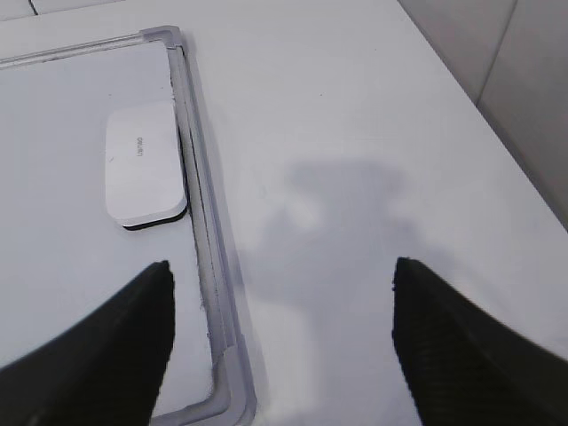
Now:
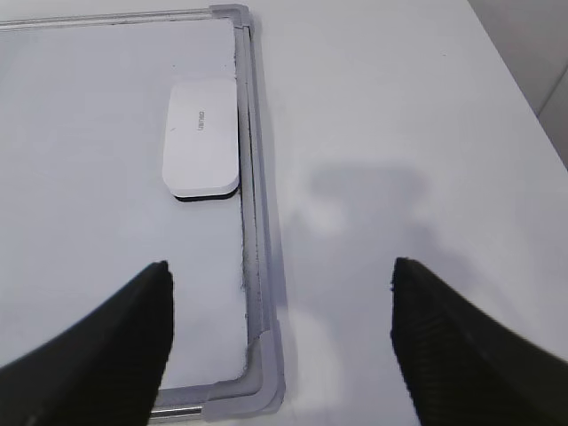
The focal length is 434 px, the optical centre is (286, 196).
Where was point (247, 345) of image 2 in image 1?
[212, 365]
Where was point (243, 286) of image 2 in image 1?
[202, 305]
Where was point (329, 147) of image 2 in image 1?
[275, 154]
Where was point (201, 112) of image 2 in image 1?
[140, 138]
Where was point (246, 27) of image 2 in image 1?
[178, 47]
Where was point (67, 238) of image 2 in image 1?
[16, 285]
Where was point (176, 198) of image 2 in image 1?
[123, 228]
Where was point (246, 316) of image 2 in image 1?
[208, 335]
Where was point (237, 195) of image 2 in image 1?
[187, 215]
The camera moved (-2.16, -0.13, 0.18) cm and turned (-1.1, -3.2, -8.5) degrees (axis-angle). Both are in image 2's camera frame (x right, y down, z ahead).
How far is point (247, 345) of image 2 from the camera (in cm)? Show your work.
Same point in image 1: (212, 365)
Lens distortion: small
Corrected for the turn = (212, 365) rotated by (1.1, 3.2, 8.5) degrees = (214, 343)
Shift in x = 214 − 247 = -33 px
Pixels from centre = 214 − 286 = -72 px
Depth = (focal length × move right − pixels from centre × move ahead) ÷ shift = (434 × (-2.16) − (-72) × 0.18) ÷ (-33) = (-937.44 − (-12.96)) ÷ (-33) = -924.48 ÷ (-33) = 28.0 cm
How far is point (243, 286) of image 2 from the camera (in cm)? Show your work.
Same point in image 1: (202, 305)
Lens distortion: small
Corrected for the turn = (202, 305) rotated by (1.1, 3.2, 8.5) degrees = (213, 284)
Shift in x = 213 − 243 = -30 px
Pixels from centre = 213 − 286 = -73 px
Depth = (focal length × move right − pixels from centre × move ahead) ÷ shift = (434 × (-2.16) − (-73) × 0.18) ÷ (-30) = (-937.44 − (-13.14)) ÷ (-30) = -924.3 ÷ (-30) = 30.8 cm
